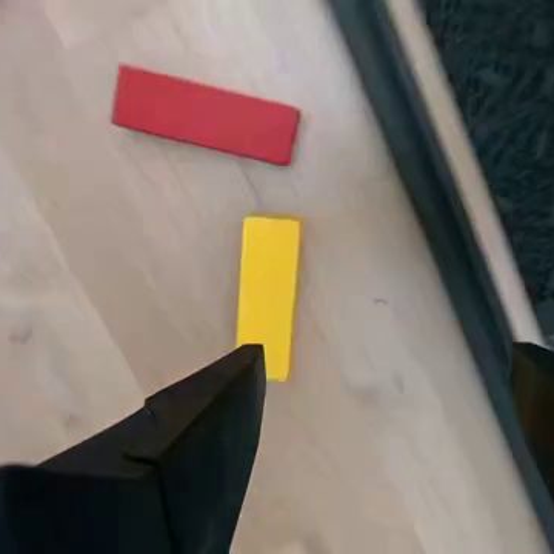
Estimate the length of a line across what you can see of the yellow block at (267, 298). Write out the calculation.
Physical span ≈ 2.6 cm
Edge pixels: (239, 296), (296, 300)
Span in pixels = sqrt((296 - 239)^2 + (300 - 296)^2) = 57 px
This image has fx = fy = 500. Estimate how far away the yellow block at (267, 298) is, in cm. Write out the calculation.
Distance = focal length * physical span / span in pixels = 500 * 2.6 / 57 = 22.8 cm
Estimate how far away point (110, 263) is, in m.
0.239
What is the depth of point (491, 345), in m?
0.235
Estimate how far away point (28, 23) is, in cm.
21.5
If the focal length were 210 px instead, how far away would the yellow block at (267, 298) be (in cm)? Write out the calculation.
Distance = focal length * physical span / span in pixels = 210 * 2.6 / 57 = 9.6 cm
